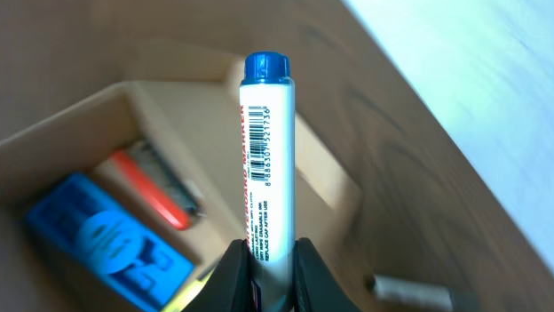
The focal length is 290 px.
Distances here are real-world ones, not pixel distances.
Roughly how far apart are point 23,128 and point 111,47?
12.8cm

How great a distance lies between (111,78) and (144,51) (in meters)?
0.053

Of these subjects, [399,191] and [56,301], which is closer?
[56,301]

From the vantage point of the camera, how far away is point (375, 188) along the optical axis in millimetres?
363

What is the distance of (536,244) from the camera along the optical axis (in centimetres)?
39.2

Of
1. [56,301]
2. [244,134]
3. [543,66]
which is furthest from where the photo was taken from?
[543,66]

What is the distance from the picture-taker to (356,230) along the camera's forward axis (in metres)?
0.337

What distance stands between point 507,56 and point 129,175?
1.481 ft

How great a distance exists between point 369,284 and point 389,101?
24.7 cm

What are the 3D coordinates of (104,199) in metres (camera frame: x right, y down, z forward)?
(-0.164, 0.041, 0.272)

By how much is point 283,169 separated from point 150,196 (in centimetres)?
25.1

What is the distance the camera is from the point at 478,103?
1.262 ft

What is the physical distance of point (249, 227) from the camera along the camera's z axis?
0.259ft

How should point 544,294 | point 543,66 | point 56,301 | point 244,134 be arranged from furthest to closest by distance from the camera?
point 544,294, point 543,66, point 56,301, point 244,134

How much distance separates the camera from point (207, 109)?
28.0cm

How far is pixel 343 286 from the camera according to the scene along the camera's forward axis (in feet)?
1.026

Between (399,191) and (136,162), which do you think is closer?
(136,162)

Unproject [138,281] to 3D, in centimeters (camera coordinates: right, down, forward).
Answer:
(-12.3, 11.2, 25.5)

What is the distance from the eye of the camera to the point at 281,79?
6.9cm

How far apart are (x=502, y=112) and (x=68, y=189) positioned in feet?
1.651

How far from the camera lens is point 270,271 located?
0.246 feet

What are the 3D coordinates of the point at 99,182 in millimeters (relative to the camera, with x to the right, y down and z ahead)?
(-179, 27, 288)

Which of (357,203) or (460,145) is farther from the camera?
(460,145)
